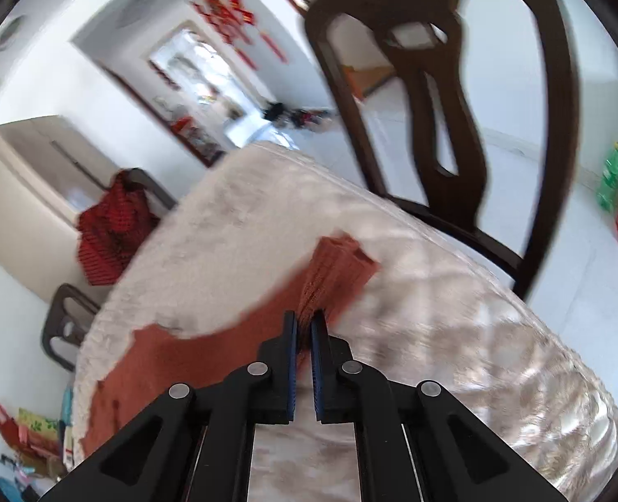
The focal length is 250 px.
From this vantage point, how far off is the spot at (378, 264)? Roughly 13.6 centimeters.
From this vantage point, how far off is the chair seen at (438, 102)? Roughly 25.7 centimeters.
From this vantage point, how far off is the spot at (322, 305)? Roughly 11.6 centimeters.
